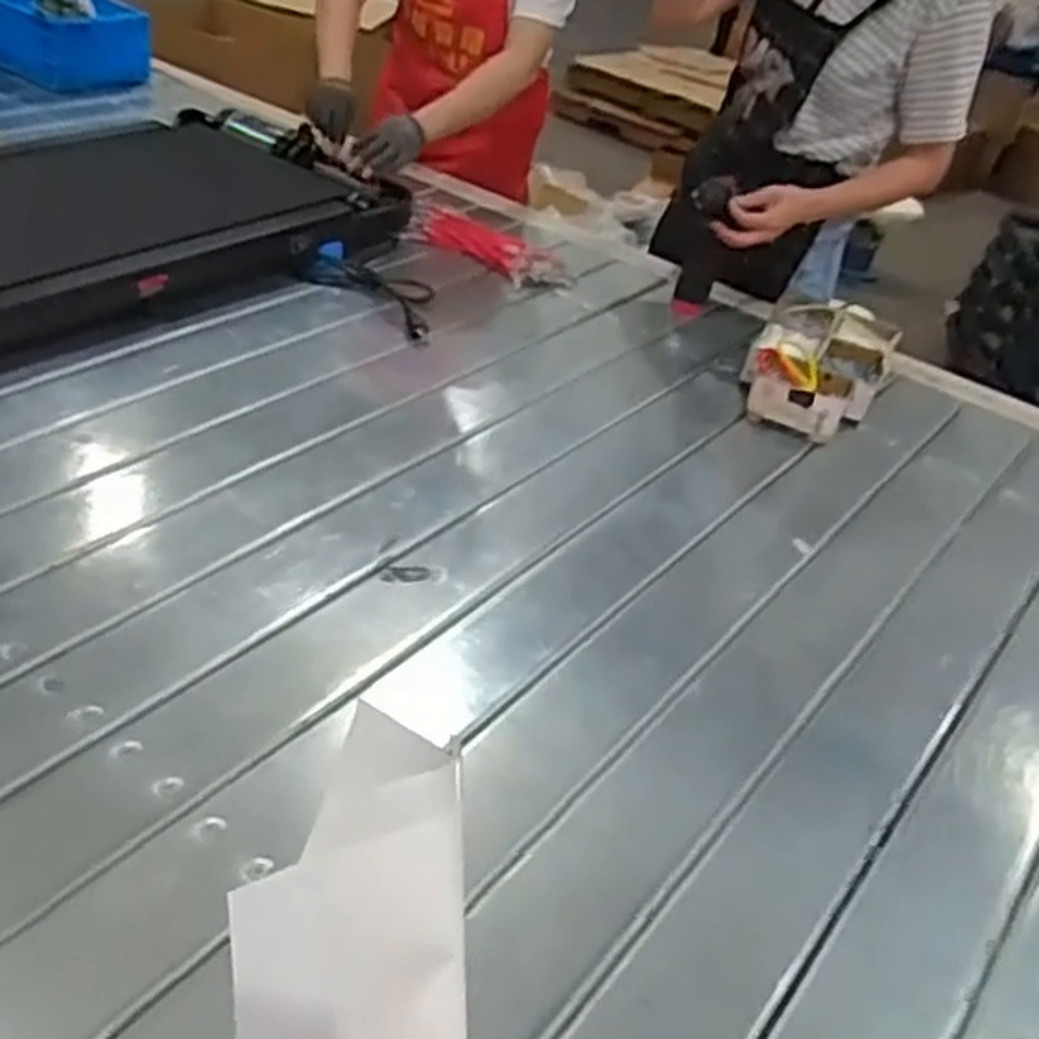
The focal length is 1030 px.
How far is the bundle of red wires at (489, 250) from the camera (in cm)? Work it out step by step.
Edge pixels: (414, 211), (569, 284)
Physical span ≈ 29.1 cm
Span in the image = √((569 - 414)² + (284 - 211)²) = 171 px
Distance = focal length × physical span / span in the image = 1030 × 29.1 / 171 = 175.3 cm
